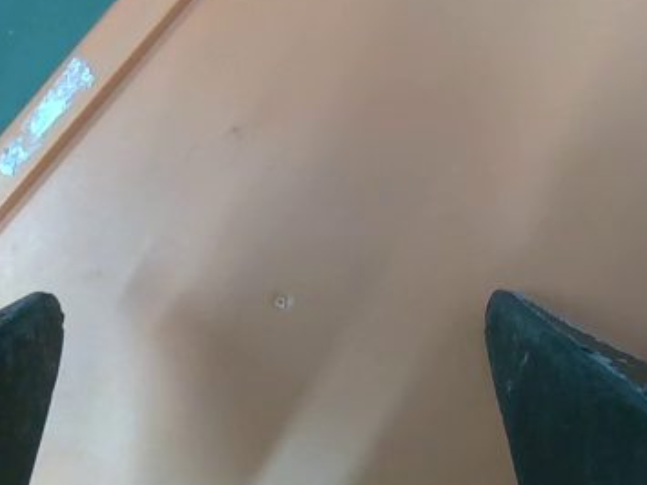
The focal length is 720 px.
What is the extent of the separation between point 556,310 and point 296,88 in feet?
0.249

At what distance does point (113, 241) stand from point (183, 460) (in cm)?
5.5

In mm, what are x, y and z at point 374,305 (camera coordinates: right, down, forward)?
(11, 14, 161)

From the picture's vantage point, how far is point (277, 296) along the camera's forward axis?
0.541 ft

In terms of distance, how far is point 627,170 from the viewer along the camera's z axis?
5.99 inches

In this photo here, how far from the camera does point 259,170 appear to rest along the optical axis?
0.547 feet

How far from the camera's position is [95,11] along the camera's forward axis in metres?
0.334

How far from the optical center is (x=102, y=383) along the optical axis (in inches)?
6.76

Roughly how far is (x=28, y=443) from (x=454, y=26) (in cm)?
12.3

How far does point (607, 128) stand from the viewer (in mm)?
153

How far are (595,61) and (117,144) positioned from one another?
4.40 inches

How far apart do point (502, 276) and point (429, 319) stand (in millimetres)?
18

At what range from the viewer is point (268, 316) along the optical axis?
0.165m

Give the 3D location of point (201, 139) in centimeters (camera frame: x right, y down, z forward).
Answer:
(-2.9, -2.5, 16.9)

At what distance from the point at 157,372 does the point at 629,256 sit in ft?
0.356

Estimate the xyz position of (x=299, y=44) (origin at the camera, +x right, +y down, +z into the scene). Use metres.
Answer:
(-0.006, -0.046, 0.166)

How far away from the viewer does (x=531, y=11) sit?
157 millimetres

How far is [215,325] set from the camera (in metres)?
0.167
